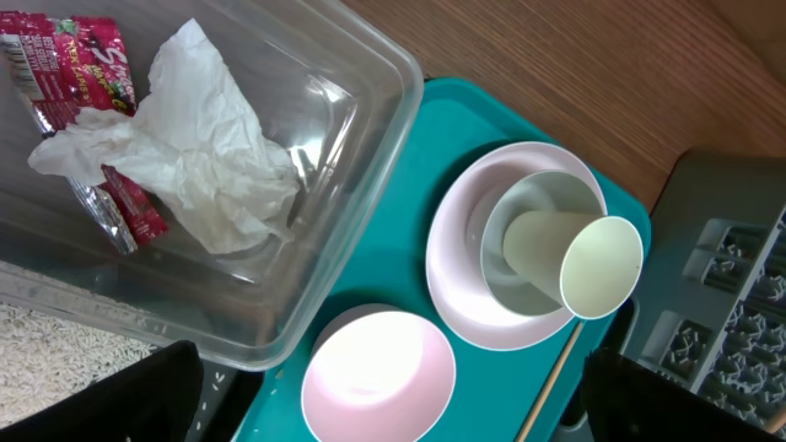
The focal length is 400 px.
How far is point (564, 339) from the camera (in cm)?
41.1
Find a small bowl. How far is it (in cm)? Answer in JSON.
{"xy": [381, 372], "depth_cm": 33.6}
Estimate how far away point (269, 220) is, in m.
0.272
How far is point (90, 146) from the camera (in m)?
0.213
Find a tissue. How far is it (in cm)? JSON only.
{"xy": [189, 147], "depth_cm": 23.9}
